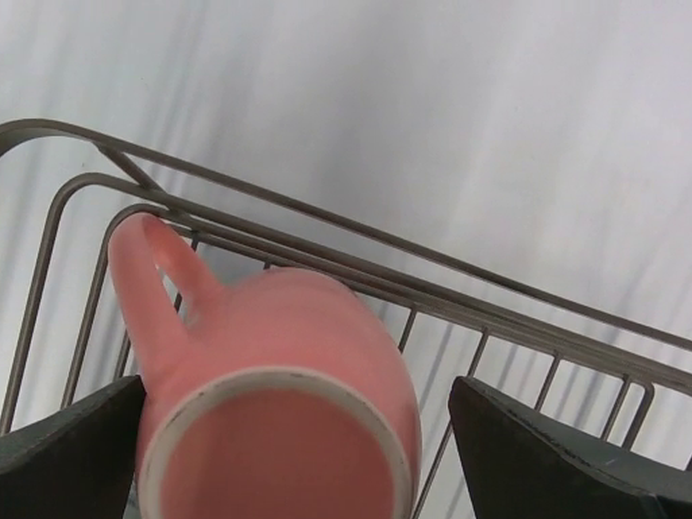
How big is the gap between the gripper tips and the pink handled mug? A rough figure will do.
4 centimeters.
